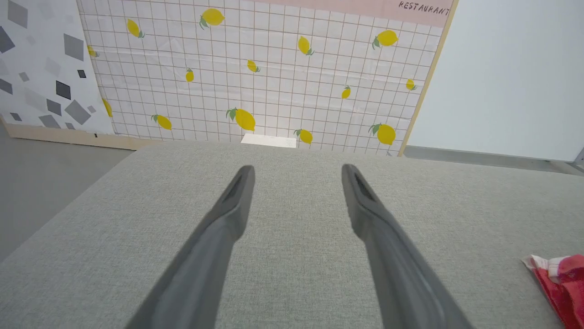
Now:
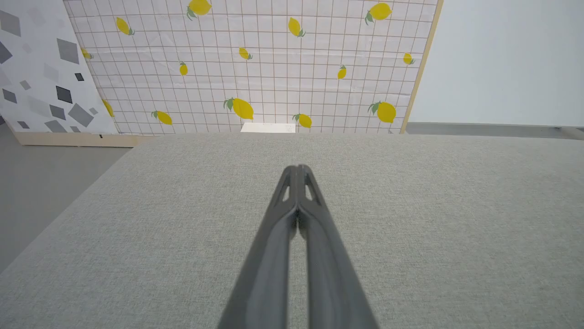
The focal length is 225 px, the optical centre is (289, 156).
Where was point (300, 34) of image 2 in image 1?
[309, 52]
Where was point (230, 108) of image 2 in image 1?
[232, 117]
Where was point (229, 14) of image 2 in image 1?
[241, 27]
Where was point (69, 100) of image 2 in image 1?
[68, 96]
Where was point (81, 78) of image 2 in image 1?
[83, 75]
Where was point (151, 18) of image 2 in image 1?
[163, 24]
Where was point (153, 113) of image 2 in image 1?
[153, 117]
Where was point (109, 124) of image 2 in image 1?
[106, 124]
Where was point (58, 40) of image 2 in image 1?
[65, 35]
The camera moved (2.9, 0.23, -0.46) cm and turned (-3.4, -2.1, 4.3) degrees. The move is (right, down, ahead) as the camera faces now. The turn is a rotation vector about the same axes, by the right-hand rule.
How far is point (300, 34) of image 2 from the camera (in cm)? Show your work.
Same point in image 1: (309, 52)
Lens distortion: small
Corrected for the turn = (309, 52) rotated by (3.4, 2.1, -4.3) degrees = (309, 33)
Shift in x = 309 - 300 = 9 px, too small to triangulate
Depth: about 72.3 cm
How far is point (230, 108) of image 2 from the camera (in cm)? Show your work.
Same point in image 1: (232, 117)
Lens distortion: small
Corrected for the turn = (232, 117) rotated by (3.4, 2.1, -4.3) degrees = (237, 108)
Shift in x = 237 - 230 = 7 px, too small to triangulate
Depth: about 87.1 cm
